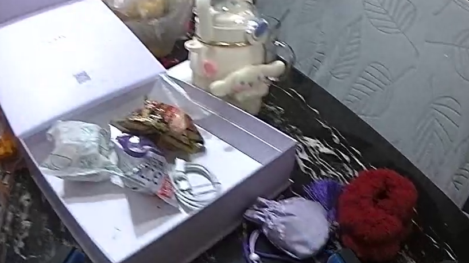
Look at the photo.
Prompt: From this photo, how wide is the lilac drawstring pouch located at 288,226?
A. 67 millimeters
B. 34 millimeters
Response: A

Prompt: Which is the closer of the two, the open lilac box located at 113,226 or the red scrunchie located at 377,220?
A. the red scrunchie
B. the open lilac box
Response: A

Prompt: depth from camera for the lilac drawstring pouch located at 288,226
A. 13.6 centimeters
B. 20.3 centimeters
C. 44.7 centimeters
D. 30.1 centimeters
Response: D

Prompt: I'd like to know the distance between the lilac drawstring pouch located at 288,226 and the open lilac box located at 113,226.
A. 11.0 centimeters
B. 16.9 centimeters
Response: B

